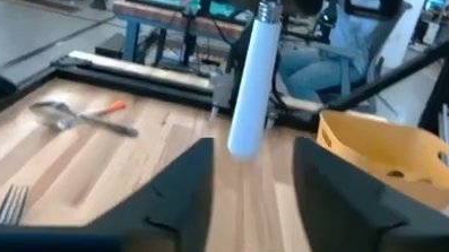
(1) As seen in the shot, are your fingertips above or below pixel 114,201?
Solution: Above
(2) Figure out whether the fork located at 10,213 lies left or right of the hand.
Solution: Left
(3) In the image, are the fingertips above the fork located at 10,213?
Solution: Yes
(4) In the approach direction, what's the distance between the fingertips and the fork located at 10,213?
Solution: Roughly 19.6 cm
